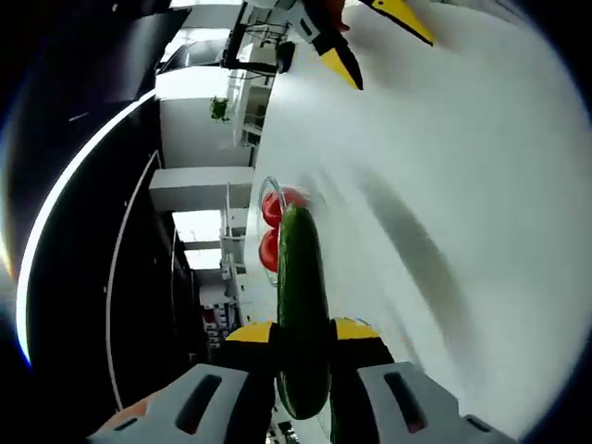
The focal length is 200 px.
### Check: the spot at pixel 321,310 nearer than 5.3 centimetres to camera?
no

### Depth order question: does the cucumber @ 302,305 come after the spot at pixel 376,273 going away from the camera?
no

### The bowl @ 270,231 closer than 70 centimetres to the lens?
yes

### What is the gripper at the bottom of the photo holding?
A cucumber

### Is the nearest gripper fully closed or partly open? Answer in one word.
Partly

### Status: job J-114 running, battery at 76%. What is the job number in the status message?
J-114

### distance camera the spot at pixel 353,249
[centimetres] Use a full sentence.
Seen from the camera, the spot at pixel 353,249 lies at a depth of 21.0 centimetres.

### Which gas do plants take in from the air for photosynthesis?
Plants take in carbon dioxide for photosynthesis.

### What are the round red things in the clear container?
They look like tomatoes.

